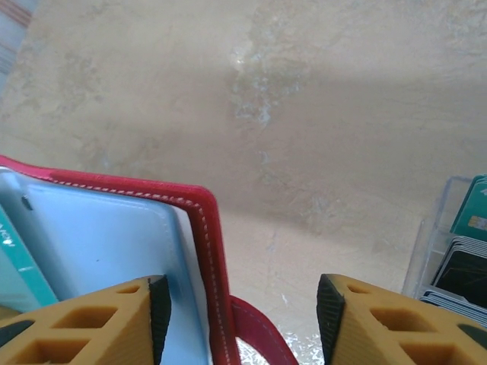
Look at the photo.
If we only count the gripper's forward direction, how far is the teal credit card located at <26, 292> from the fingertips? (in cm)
2.1 cm
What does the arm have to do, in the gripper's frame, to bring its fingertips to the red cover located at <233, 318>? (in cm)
left 0.3 cm / down 1.4 cm / back 0.0 cm
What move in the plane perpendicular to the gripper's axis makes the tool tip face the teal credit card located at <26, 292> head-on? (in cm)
left 9.2 cm / down 2.6 cm
